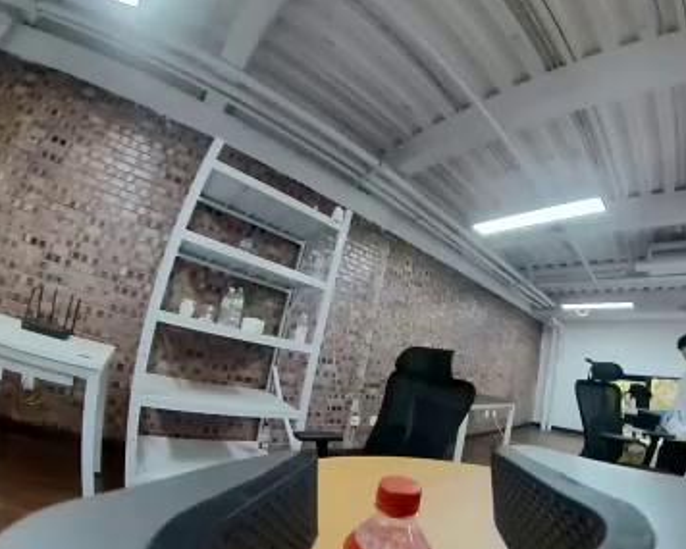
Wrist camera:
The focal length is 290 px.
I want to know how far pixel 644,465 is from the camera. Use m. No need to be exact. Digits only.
0.94
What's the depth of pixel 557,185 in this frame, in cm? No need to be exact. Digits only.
233
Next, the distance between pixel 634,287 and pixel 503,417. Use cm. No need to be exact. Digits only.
331
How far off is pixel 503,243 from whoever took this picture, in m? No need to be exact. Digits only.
3.50
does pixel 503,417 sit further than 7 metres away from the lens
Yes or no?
no
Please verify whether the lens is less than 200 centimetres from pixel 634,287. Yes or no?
no
